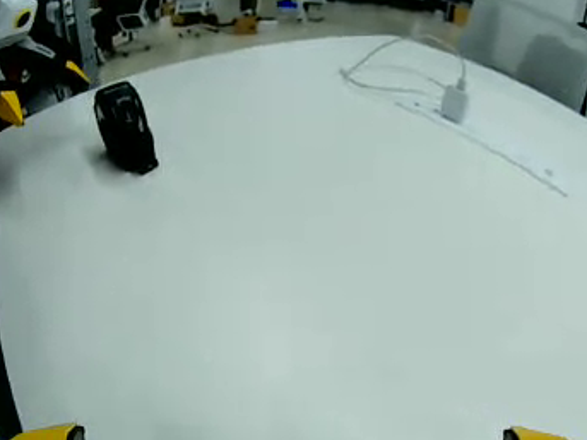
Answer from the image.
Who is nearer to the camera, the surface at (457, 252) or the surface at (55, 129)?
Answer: the surface at (457, 252)
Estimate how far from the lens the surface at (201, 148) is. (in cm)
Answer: 36.5 cm
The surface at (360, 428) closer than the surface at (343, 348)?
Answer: yep
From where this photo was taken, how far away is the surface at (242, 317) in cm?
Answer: 21.8 cm
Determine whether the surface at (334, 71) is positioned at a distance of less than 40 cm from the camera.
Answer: nope
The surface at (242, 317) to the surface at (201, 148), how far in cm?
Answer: 21.0 cm
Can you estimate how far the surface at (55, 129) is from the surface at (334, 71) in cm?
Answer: 45.4 cm
